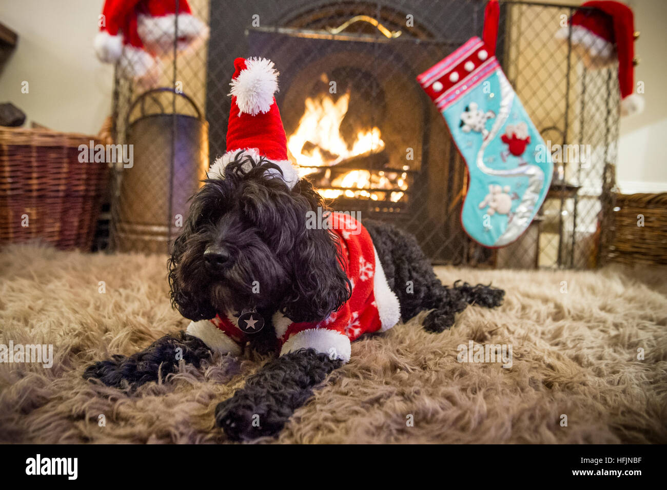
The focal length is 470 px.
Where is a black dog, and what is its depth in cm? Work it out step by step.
Pixel: (291, 285)
Edge pixels: (87, 368), (501, 292)
Span in the image = √((501 - 87)² + (368 - 292)²) = 421 px
Physical span ≈ 51.2 cm
Distance from the camera = focal length × physical span / span in the image = 470 × 51.2 / 421 = 57.2 cm
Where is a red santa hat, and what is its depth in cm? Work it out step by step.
Pixel: (256, 119)
Edge pixels: (251, 58), (289, 187)
Span in the image = √((289 - 251)² + (187 - 58)²) = 134 px
Physical span ≈ 18.3 cm
Distance from the camera = focal length × physical span / span in the image = 470 × 18.3 / 134 = 64.2 cm
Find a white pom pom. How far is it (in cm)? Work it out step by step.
Pixel: (255, 86)
Edge pixels: (247, 113), (264, 58)
Span in the image = √((264 - 247)² + (113 - 58)²) = 58 px
Physical span ≈ 7.6 cm
Distance from the camera = focal length × physical span / span in the image = 470 × 7.6 / 58 = 61.6 cm
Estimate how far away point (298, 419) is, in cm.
50.5
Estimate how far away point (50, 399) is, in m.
0.53
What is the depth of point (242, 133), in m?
0.66
